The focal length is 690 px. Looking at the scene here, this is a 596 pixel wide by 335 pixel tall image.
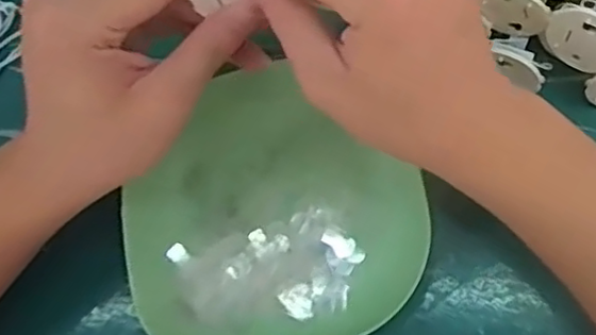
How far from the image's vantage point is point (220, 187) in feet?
1.252

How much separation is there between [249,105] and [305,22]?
0.113 m

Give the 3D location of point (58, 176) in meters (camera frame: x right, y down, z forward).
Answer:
(-0.096, 0.001, 0.315)

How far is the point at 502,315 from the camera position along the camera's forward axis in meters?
0.335

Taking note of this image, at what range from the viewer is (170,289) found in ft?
1.206

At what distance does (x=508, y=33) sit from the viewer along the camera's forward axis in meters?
0.346

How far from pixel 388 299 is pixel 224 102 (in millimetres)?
138

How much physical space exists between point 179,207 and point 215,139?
0.039m

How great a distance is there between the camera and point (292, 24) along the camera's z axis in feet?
0.912

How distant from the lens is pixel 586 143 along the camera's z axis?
0.270 m

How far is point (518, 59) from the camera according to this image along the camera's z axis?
1.074 ft

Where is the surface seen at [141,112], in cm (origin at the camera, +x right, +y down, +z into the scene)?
(-6.2, -2.4, 30.5)

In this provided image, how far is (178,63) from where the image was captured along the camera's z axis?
0.304 metres

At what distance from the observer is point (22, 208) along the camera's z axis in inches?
12.67

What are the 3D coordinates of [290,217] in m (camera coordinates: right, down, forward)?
(-0.002, 0.025, 0.371)
